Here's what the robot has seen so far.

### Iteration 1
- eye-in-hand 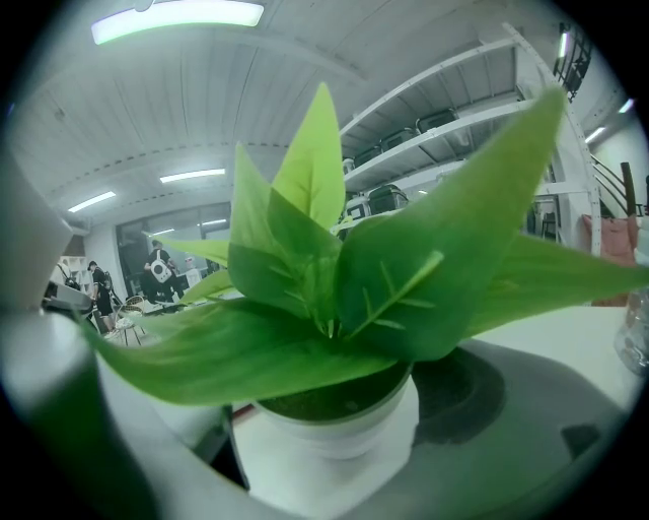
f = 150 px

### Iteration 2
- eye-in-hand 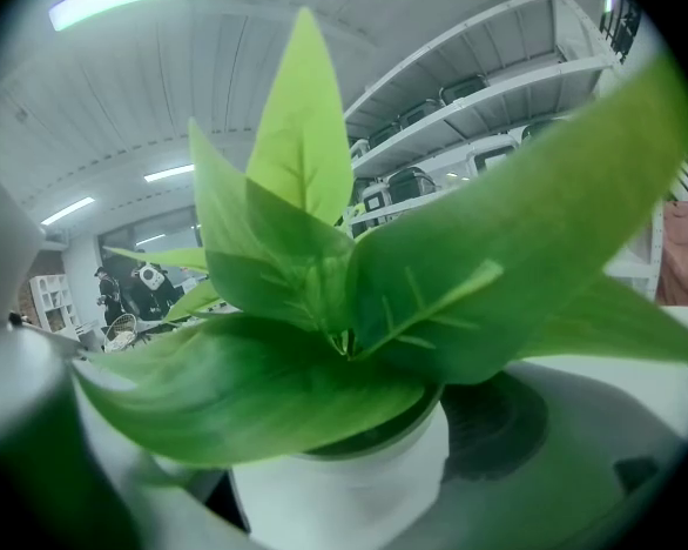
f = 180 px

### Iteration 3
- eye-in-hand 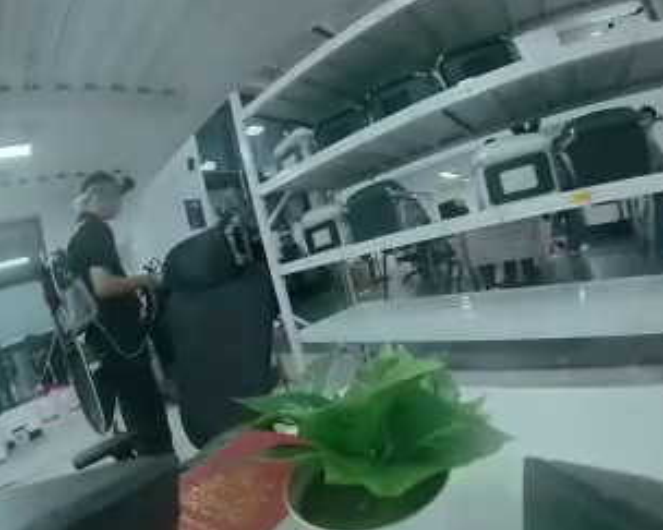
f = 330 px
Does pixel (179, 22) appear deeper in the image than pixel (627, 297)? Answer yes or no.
yes

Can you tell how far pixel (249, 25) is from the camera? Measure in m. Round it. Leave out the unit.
2.2

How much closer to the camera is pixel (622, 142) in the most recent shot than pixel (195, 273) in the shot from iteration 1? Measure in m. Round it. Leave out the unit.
2.1

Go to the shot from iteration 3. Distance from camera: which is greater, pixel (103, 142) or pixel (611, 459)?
pixel (103, 142)

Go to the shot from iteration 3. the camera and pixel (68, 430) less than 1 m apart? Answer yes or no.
no

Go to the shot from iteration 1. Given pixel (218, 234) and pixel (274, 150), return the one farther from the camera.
pixel (218, 234)

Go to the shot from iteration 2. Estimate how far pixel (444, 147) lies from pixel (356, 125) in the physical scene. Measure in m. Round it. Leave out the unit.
0.8

